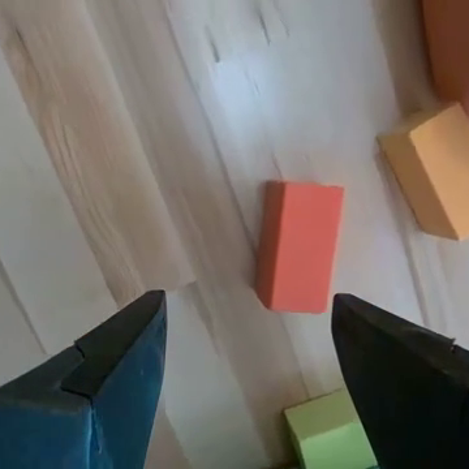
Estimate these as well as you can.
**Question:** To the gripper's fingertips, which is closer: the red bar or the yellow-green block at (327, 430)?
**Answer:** red bar

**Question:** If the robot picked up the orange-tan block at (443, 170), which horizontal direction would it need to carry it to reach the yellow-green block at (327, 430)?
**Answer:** left

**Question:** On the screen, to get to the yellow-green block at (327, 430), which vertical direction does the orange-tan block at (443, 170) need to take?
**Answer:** down

